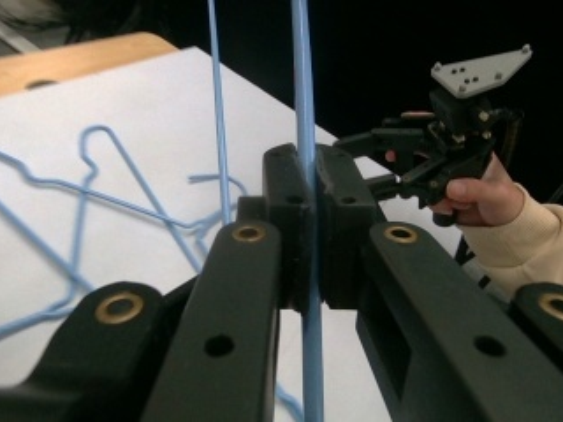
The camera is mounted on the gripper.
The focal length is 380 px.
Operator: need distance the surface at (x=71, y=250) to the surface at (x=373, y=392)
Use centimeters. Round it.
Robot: 27 centimetres.
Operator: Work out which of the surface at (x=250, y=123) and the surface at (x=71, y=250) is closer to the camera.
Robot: The surface at (x=71, y=250).
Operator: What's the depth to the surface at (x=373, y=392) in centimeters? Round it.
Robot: 31 centimetres.
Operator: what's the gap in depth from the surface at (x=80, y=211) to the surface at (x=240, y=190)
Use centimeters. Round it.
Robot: 9 centimetres.
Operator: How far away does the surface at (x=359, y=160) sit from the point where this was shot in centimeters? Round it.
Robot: 54 centimetres.
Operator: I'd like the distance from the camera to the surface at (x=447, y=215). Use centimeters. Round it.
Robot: 39 centimetres.
